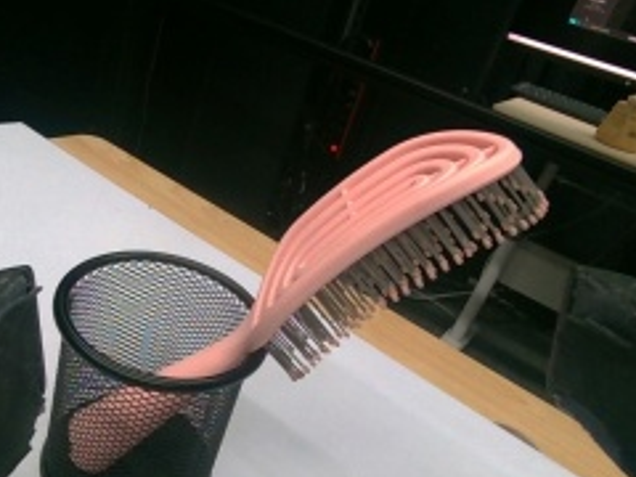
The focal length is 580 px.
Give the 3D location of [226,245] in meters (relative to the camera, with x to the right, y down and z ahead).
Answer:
(-0.087, 0.006, 0.537)

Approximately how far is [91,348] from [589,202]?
166.1 cm

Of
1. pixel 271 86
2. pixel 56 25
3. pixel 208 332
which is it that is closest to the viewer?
pixel 208 332

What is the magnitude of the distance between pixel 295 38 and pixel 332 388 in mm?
929

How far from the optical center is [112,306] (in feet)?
0.845

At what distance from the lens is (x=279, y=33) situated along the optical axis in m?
1.176

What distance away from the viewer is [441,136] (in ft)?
0.765

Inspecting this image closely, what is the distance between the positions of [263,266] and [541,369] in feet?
5.189

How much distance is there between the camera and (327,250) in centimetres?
20.7

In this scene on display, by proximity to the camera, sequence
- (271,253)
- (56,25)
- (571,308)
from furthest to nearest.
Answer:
1. (56,25)
2. (271,253)
3. (571,308)

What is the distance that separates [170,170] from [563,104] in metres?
1.009

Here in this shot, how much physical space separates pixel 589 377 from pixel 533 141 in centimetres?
102.5

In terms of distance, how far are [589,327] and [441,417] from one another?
0.330 metres

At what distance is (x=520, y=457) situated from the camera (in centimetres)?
38.8

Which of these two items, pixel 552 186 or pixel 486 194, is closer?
pixel 486 194

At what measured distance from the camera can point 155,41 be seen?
4.508ft

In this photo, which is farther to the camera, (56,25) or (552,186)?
(552,186)

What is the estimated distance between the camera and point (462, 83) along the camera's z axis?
1585 millimetres

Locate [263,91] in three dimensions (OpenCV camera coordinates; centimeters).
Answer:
(-14.9, -39.3, 154.5)

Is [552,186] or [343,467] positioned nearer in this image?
[343,467]

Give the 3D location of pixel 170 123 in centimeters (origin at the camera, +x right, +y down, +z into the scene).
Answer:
(-40.0, -31.2, 153.1)

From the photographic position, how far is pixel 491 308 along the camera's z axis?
6.870 ft

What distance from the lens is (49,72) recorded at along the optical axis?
1309 mm
